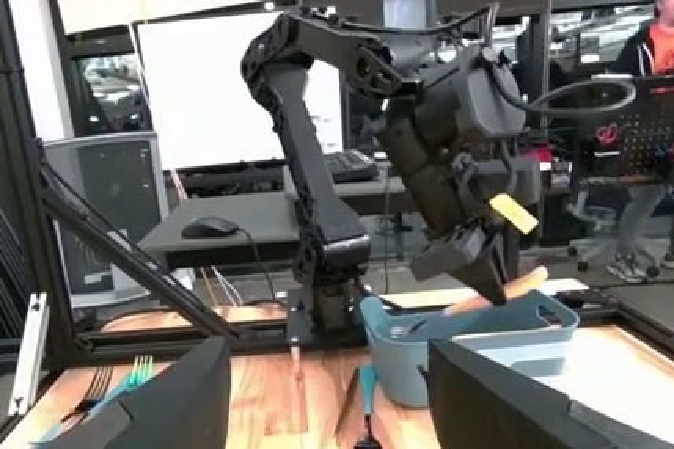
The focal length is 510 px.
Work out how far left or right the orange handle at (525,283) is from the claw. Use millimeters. 221 millimeters to the right, approximately.
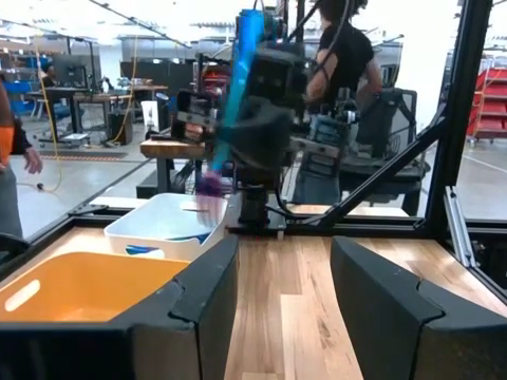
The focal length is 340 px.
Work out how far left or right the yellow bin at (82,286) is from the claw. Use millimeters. 232 millimeters to the left, approximately.
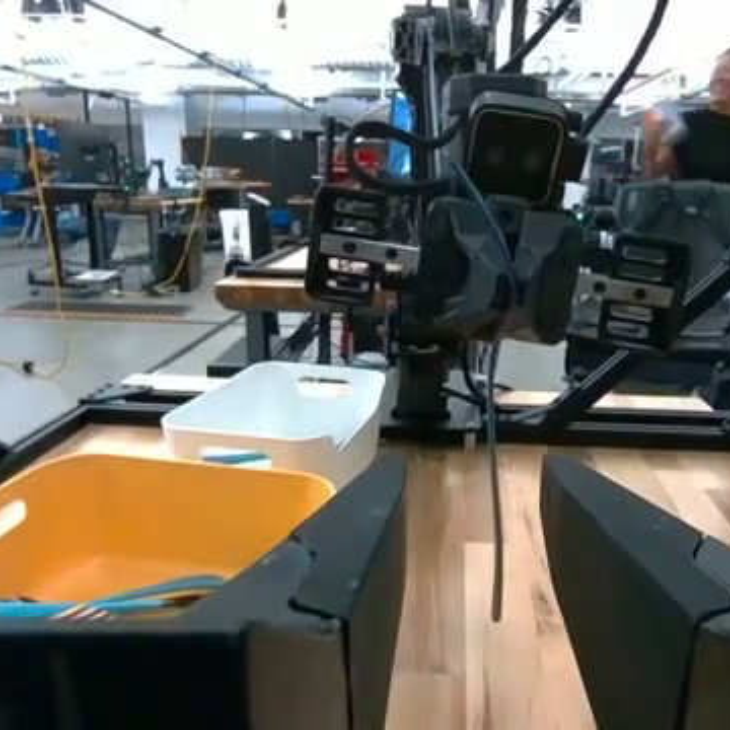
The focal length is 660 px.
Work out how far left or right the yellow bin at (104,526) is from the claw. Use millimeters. 232 millimeters to the left, approximately.
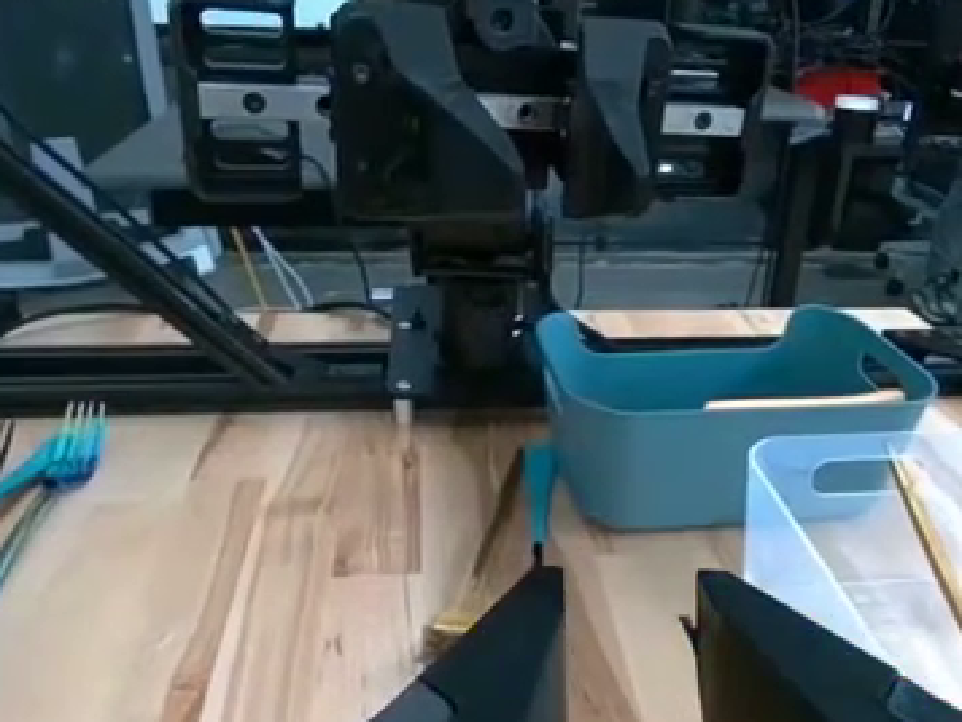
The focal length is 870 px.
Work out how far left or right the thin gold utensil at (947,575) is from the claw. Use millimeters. 169 millimeters to the right, approximately.
